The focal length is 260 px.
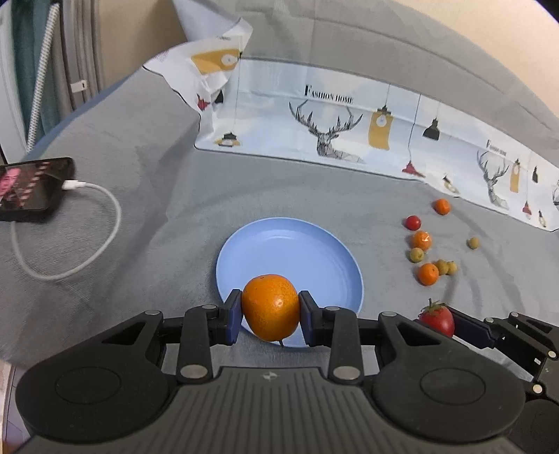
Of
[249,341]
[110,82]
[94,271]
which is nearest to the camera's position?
[94,271]

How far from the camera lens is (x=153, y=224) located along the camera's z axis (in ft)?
1.10

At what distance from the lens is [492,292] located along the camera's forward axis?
387 millimetres

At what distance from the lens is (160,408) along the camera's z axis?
4.4cm

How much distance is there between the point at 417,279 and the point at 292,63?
542mm

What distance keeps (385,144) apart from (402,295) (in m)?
0.45

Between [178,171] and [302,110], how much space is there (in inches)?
14.32

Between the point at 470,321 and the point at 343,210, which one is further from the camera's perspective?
the point at 343,210

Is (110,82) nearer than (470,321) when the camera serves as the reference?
No

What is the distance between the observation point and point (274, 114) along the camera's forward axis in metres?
0.61

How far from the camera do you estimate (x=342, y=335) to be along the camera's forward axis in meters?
0.08

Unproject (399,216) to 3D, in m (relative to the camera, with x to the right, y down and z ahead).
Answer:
(0.257, -0.035, 0.486)

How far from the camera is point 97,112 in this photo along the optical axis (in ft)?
0.89

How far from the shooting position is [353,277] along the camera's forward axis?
353 mm

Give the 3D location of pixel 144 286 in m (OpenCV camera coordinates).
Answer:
(-0.165, 0.067, 0.300)

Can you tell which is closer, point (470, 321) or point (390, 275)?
point (470, 321)

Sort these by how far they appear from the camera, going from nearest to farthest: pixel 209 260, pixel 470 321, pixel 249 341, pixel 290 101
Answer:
pixel 470 321, pixel 249 341, pixel 209 260, pixel 290 101

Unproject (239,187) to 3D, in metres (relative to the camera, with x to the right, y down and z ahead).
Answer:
(-0.061, -0.084, 0.461)

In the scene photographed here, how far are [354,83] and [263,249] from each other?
1.604 ft

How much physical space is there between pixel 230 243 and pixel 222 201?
110 mm

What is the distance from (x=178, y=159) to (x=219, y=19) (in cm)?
36.4

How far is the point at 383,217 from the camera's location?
1.563 ft

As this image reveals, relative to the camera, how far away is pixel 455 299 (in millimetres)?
366
